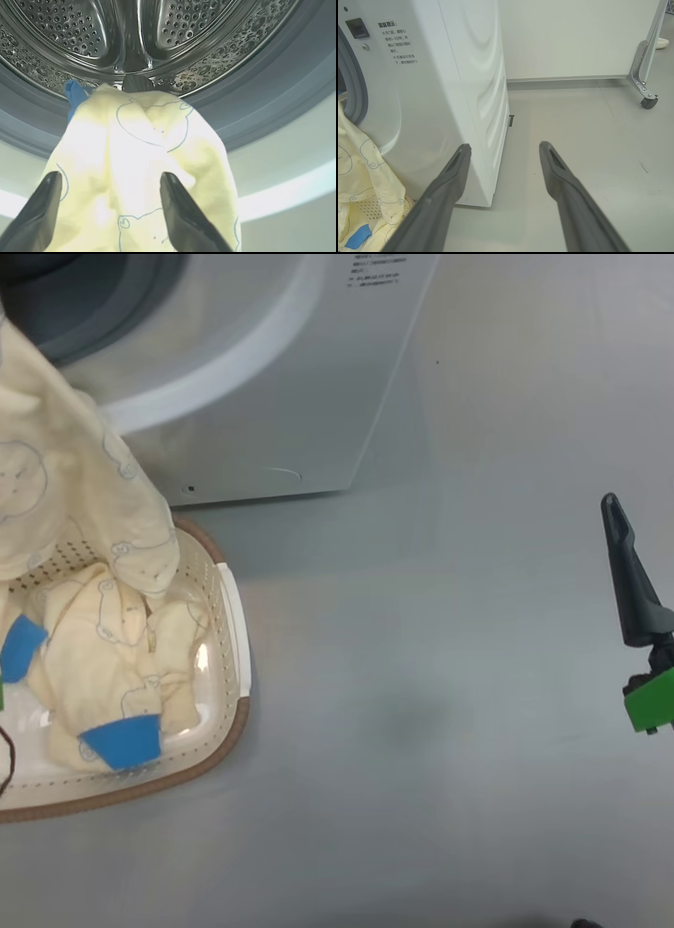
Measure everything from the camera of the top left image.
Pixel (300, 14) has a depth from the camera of 218 mm.
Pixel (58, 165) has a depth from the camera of 171 mm.
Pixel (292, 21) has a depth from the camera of 225 mm.
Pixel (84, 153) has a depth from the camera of 179 mm.
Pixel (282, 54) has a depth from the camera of 220 mm.
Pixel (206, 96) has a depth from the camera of 250 mm.
